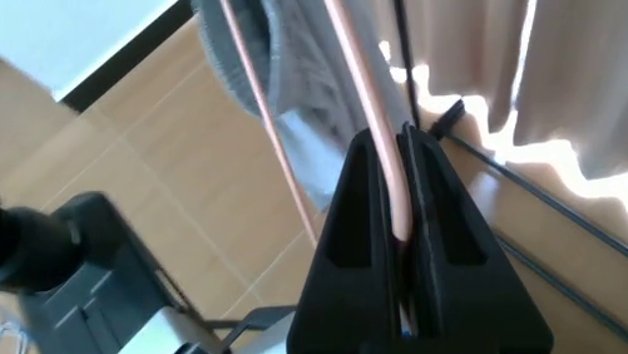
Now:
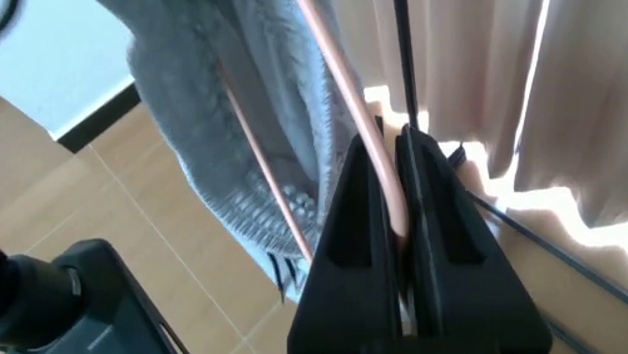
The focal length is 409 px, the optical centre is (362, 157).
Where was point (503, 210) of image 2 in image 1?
[502, 163]
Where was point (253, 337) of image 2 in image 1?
[259, 284]
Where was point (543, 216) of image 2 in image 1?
[541, 169]
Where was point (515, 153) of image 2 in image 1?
[513, 107]
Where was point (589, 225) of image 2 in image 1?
[588, 176]
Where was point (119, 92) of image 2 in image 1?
[118, 51]
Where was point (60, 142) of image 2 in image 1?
[65, 101]
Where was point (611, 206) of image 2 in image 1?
[610, 157]
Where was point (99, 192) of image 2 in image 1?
[105, 152]
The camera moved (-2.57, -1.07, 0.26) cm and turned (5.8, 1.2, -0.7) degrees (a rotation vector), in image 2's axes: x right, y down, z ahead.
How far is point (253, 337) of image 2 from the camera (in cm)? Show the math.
In image 1: (259, 284)
Lens distortion: small
With the camera's turn undone = (259, 284) rotated by (-5.8, -1.2, 0.7) degrees = (244, 331)
Disparity in x = 244 - 253 = -9 px, too small to triangulate
Estimated depth ≈ 105.7 cm
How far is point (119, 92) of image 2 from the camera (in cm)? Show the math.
In image 1: (118, 51)
Lens distortion: small
With the camera's turn undone = (118, 51) rotated by (-5.8, -1.2, 0.7) degrees = (113, 90)
Disparity in x = 113 - 119 = -6 px, too small to triangulate
Estimated depth ≈ 159.7 cm
